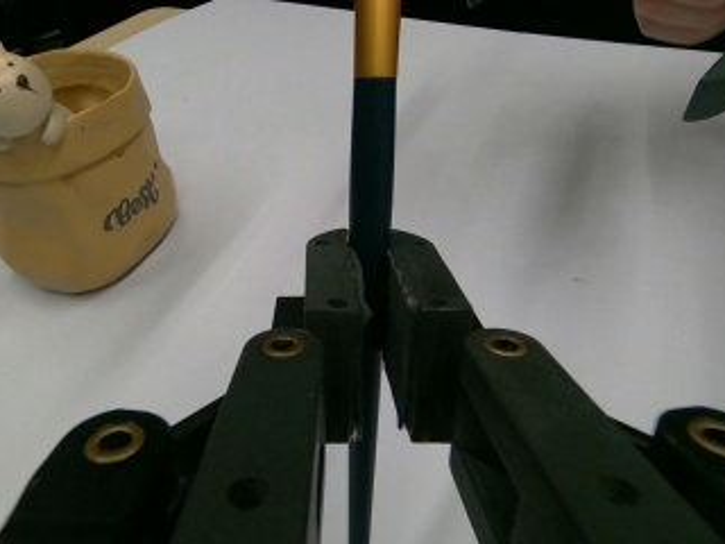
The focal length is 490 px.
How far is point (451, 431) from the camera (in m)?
0.079
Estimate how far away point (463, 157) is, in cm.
29.1
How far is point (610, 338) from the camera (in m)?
0.198
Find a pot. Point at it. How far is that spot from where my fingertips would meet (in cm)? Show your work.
Where the fingertips would meet: pixel (376, 280), depth: about 11.2 cm
Pot: pixel (66, 191), depth: about 18.6 cm
Ahead = object depth - fingertip depth = 18.6 - 11.2 = 7.4 cm
Right of the fingertips: about -11.1 cm
Down from the fingertips: about -3.3 cm
Distance = sqrt(ahead^2 + right^2 + down^2) = sqrt(7.4^2 + (-11.1)^2 + (-3.3)^2) = 13.7 cm
